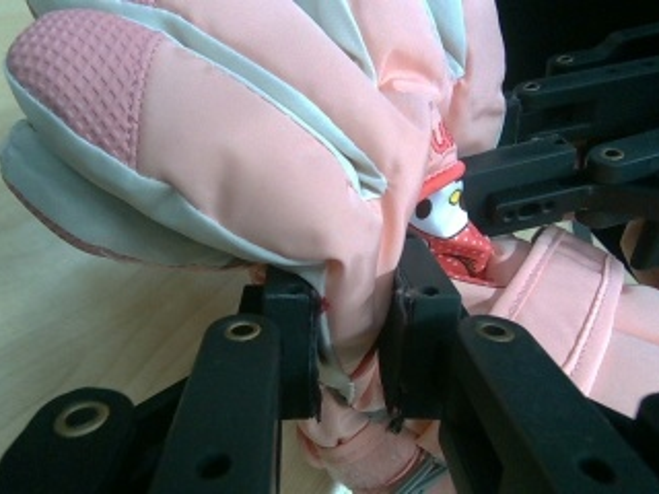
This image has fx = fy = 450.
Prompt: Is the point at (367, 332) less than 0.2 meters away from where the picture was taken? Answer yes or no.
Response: Yes.

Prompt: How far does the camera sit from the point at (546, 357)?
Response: 0.067 meters.

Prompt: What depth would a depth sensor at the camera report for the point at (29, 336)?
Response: 0.163 meters.

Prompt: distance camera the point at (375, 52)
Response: 0.085 meters.

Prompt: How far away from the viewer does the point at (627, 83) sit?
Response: 0.144 meters.

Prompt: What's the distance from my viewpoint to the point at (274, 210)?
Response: 0.074 meters.

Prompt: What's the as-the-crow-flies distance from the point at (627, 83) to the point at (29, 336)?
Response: 0.225 meters.

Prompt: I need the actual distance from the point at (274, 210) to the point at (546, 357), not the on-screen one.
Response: 0.047 meters.

